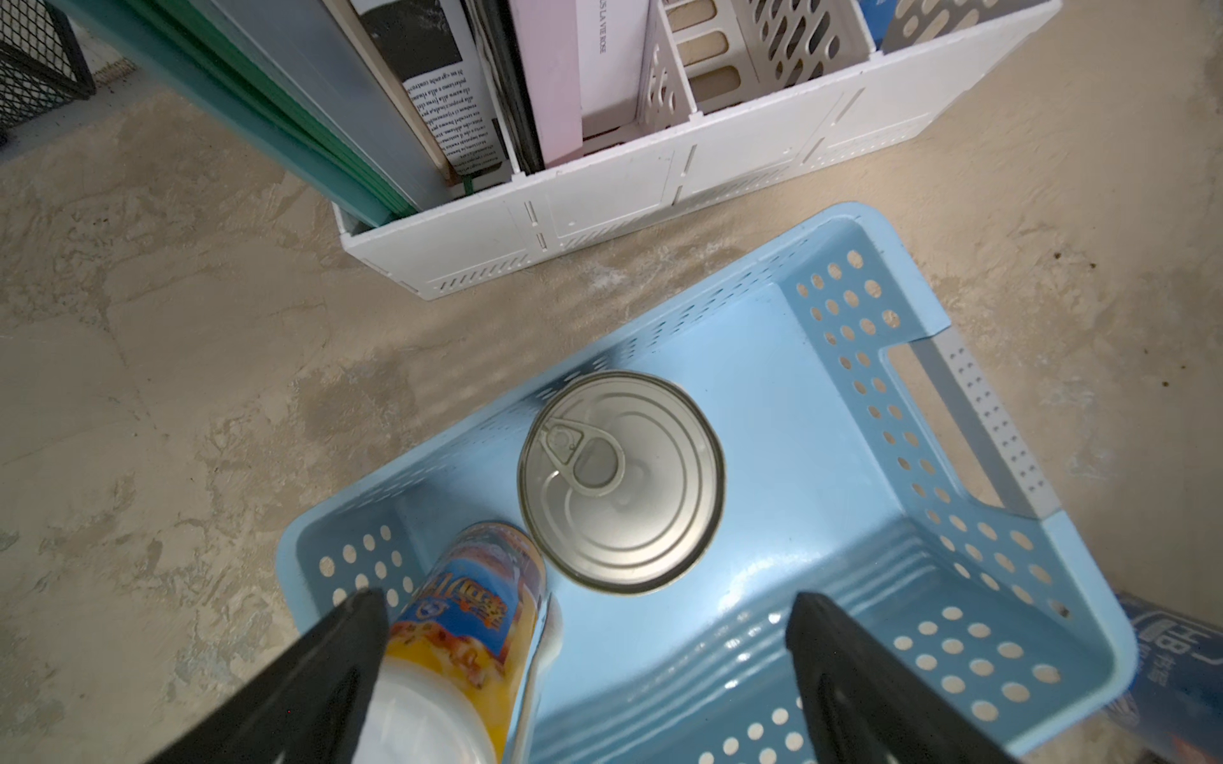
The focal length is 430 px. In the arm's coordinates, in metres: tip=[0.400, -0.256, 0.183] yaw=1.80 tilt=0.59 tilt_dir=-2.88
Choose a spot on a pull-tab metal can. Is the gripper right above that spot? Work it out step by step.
Pull-tab metal can: at (618, 479)
Going straight down, the gripper lands at: (597, 548)
Offset right in the image: about 0.007 m
Offset up in the image: about 0.022 m
Image right, in the arm's axes = (cos(yaw), sin(yaw)) = (cos(1.80), sin(1.80)) = (-0.227, 0.974)
Image up, in the arm's axes = (-sin(yaw), cos(yaw)) = (-0.974, -0.227)
Move = offset right * image right + offset up * image up = 0.007 * (-0.227, 0.974) + 0.022 * (-0.974, -0.227) = (-0.023, 0.002) m
Goal = tip + move = (0.400, -0.256) + (-0.023, 0.002) = (0.377, -0.254) m
Length of the move = sqrt((-0.023)^2 + 0.002^2) = 0.023 m
Lined up (within 0.02 m)? 0.023 >= 0.02, so no
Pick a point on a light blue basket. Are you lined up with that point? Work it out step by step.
Light blue basket: at (980, 430)
Going straight down, the gripper lands at: (597, 548)
Offset right in the image: about 0.158 m
Offset up in the image: about 0.037 m
Image right, in the arm's axes = (cos(yaw), sin(yaw)) = (cos(1.80), sin(1.80)) = (-0.227, 0.974)
Image up, in the arm's axes = (-sin(yaw), cos(yaw)) = (-0.974, -0.227)
Move = offset right * image right + offset up * image up = 0.158 * (-0.227, 0.974) + 0.037 * (-0.974, -0.227) = (-0.072, 0.145) m
Goal = tip + move = (0.400, -0.256) + (-0.072, 0.145) = (0.328, -0.111) m
Length of the move = sqrt((-0.072)^2 + 0.145^2) = 0.162 m
Lined up (within 0.02 m)? 0.162 >= 0.02, so no
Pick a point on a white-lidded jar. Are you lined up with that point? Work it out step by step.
White-lidded jar: at (477, 595)
Going straight down, the gripper lands at: (597, 548)
Offset right in the image: about -0.049 m
Offset up in the image: about -0.024 m
Image right, in the arm's axes = (cos(yaw), sin(yaw)) = (cos(1.80), sin(1.80)) = (-0.227, 0.974)
Image up, in the arm's axes = (-sin(yaw), cos(yaw)) = (-0.974, -0.227)
Move = offset right * image right + offset up * image up = -0.049 * (-0.227, 0.974) + (-0.024) * (-0.974, -0.227) = (0.034, -0.042) m
Goal = tip + move = (0.400, -0.256) + (0.034, -0.042) = (0.434, -0.298) m
Length of the move = sqrt(0.034^2 + (-0.042)^2) = 0.054 m
Lined up (within 0.02 m)? 0.054 >= 0.02, so no
